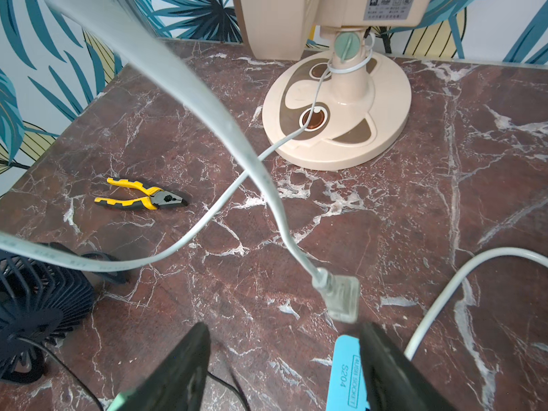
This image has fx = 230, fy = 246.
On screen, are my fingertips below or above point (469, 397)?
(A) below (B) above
(B)
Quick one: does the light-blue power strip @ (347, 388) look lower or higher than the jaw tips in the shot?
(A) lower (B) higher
(A)
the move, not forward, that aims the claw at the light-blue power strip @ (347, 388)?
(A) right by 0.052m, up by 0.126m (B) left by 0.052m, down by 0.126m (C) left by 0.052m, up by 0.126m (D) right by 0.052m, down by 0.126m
(D)
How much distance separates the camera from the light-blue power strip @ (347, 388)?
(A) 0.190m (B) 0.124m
(A)
